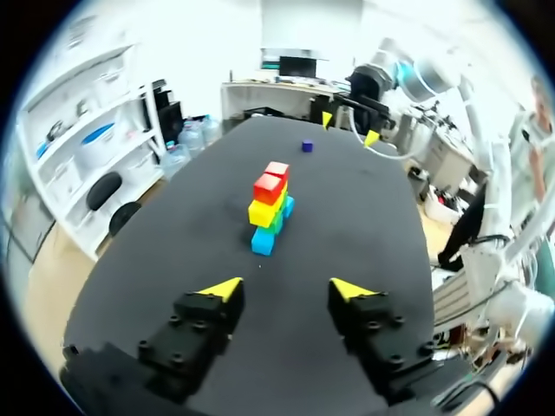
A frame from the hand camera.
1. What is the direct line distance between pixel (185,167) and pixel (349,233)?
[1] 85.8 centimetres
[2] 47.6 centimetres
[2] 47.6 centimetres
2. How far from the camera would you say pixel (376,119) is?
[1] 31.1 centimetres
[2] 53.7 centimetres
[1] 31.1 centimetres
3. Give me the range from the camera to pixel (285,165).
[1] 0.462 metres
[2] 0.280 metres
[2] 0.280 metres
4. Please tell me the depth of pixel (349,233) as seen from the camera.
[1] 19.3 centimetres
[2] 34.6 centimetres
[2] 34.6 centimetres
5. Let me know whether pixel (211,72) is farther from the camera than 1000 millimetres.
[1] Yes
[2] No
[1] Yes
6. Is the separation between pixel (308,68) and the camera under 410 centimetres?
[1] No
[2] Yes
[2] Yes
